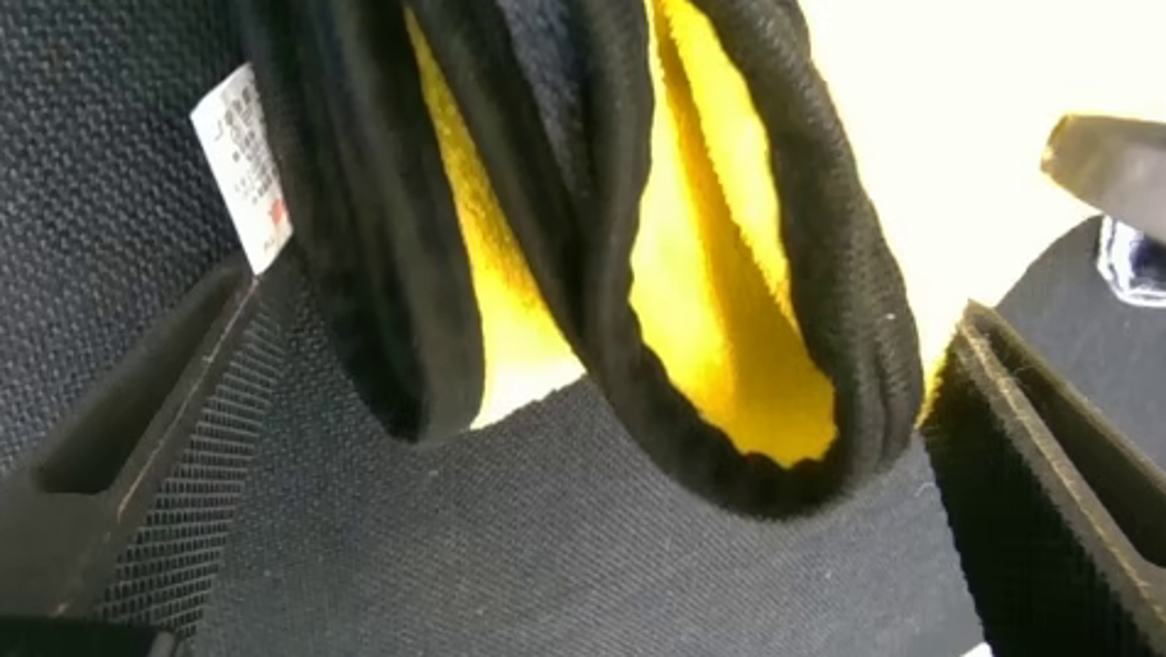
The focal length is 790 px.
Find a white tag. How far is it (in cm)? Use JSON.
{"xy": [226, 118], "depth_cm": 10.2}
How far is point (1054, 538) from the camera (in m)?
0.088
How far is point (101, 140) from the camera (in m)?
0.101
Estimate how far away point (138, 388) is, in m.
0.094
